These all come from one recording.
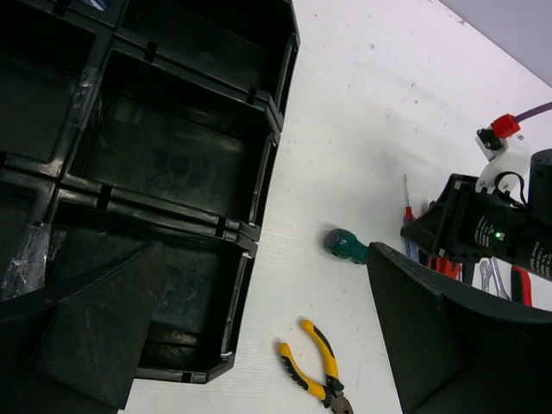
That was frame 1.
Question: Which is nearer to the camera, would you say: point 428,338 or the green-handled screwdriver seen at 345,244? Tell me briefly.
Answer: Looks like point 428,338.

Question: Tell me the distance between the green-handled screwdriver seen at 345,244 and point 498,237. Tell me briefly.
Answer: The distance is about 15.2cm.

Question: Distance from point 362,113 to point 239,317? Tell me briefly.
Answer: I'd say 31.2cm.

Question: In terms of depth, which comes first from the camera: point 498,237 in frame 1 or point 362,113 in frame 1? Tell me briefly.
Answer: Point 498,237 in frame 1.

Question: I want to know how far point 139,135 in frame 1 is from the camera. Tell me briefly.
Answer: 32.4cm or so.

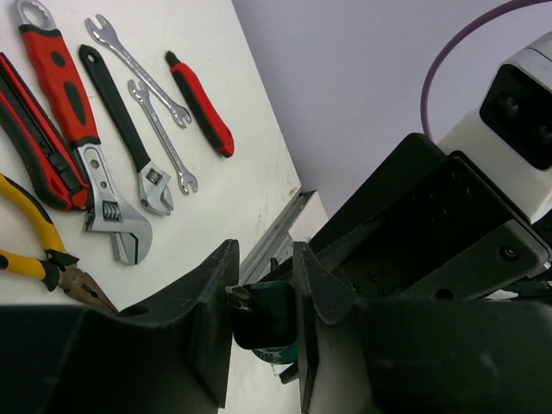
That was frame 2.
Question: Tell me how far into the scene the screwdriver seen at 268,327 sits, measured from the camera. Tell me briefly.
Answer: 12.0cm, roughly.

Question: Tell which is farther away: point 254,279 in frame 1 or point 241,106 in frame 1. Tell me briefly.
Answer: Point 254,279 in frame 1 is further.

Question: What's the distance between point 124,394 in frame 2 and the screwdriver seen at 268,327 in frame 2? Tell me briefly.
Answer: I'd say 7.7cm.

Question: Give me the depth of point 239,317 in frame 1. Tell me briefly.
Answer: The camera is 31.4cm from point 239,317 in frame 1.

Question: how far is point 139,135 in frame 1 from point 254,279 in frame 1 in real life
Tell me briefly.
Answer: Approximately 18.6cm.

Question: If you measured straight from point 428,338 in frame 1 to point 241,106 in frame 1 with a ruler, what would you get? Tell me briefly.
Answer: Best guess: 25.5cm.

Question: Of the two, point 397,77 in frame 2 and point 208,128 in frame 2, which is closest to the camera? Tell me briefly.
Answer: Point 208,128 in frame 2, by the look of it.

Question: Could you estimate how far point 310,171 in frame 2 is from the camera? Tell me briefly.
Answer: Estimated at 77.0cm.

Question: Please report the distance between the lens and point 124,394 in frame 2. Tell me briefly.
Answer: That's 4.7cm.

